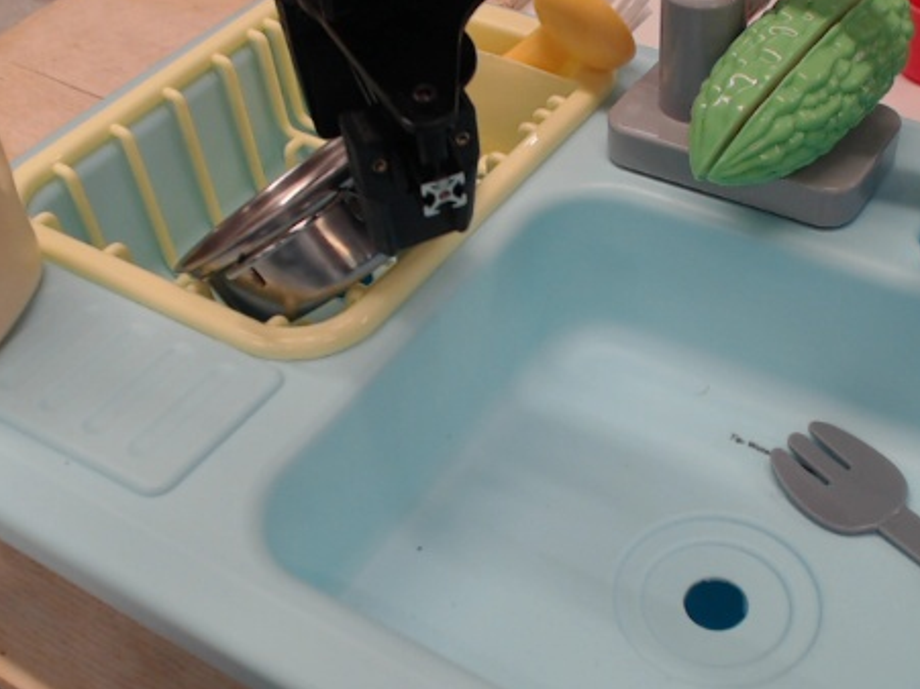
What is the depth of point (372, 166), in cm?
27.6
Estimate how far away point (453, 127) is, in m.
0.278
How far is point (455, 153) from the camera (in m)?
0.272
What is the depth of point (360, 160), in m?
0.278
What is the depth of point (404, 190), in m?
0.286
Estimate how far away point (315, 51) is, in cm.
32.1
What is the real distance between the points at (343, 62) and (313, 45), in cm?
1.1
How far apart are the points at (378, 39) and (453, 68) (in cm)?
1.9
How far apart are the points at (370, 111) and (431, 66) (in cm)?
2.1
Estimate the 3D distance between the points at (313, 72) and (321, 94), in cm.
0.8
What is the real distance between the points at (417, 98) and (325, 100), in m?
0.086
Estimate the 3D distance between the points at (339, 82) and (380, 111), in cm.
6.2
